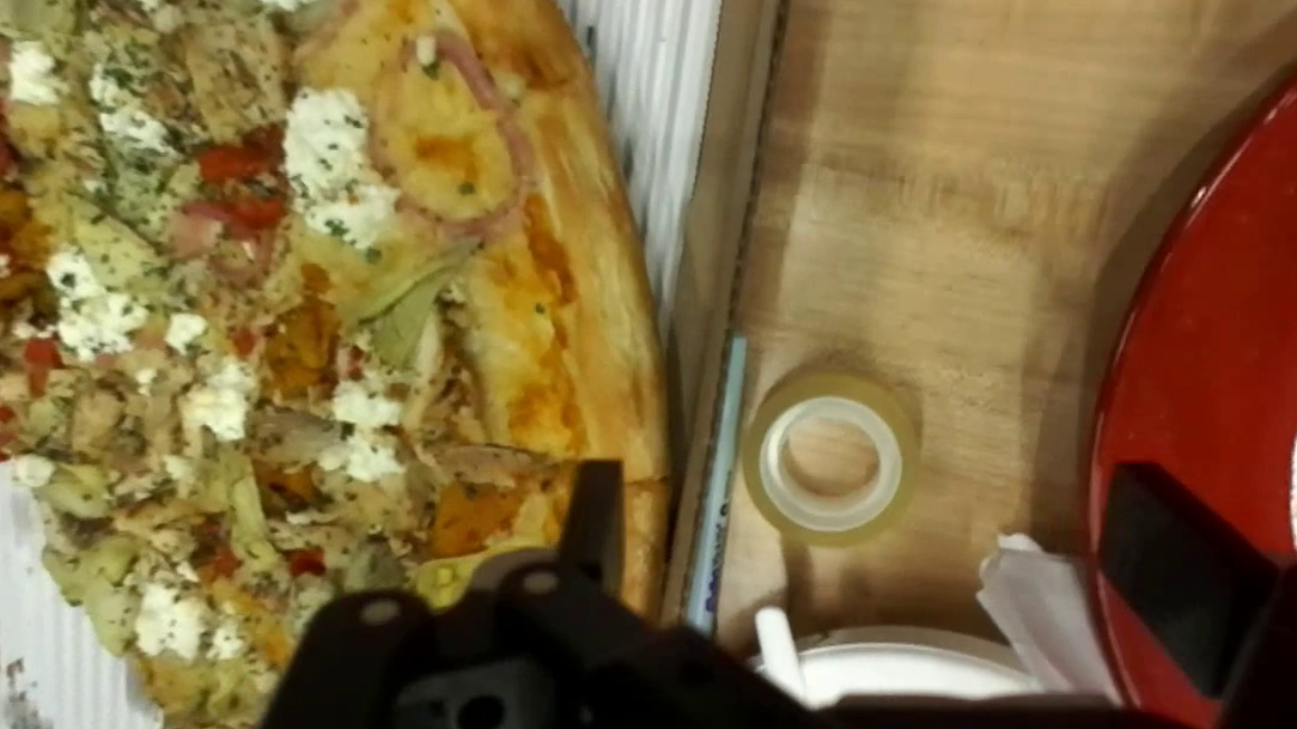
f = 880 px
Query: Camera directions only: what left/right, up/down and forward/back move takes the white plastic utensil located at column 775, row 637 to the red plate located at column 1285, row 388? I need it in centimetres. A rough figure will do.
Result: right: 12; up: 7; back: 3
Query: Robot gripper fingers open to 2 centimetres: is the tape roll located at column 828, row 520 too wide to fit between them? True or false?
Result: True.
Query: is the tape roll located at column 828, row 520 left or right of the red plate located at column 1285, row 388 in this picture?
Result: left
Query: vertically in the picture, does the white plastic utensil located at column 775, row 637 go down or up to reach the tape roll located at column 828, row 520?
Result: up
